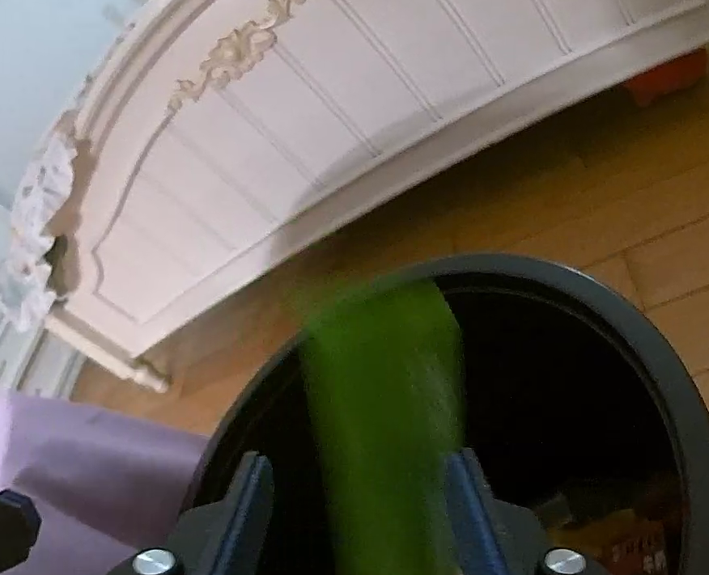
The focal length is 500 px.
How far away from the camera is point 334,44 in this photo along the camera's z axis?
30.15 inches

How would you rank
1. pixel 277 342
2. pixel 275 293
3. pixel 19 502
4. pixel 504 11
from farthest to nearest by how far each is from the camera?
pixel 275 293, pixel 277 342, pixel 504 11, pixel 19 502

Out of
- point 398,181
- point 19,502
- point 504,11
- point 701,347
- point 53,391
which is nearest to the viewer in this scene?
point 19,502

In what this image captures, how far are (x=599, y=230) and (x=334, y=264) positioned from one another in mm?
668

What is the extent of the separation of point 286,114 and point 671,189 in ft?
2.23

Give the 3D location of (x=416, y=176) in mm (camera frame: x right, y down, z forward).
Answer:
(118, -214, 943)

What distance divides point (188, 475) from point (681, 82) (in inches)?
42.34

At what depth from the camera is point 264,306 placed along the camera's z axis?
1.39 metres

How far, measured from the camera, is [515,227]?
0.91m

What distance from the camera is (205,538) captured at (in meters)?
0.08

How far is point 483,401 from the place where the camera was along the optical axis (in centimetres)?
30.4

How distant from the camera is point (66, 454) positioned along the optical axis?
244 millimetres

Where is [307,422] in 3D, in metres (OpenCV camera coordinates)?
(-0.029, 0.083, 0.300)

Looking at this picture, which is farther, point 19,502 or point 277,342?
point 277,342

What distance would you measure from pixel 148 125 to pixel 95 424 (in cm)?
72.9

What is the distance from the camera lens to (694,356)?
54.0 cm

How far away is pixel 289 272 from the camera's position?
1.40 meters

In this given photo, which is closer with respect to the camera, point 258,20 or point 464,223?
point 258,20

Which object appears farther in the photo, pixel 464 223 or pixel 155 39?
pixel 464 223

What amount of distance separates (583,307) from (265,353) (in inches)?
43.44

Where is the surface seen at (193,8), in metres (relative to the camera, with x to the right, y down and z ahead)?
(-0.259, -0.467, 0.702)

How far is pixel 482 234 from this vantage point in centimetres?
95.9

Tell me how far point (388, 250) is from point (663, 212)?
0.61m
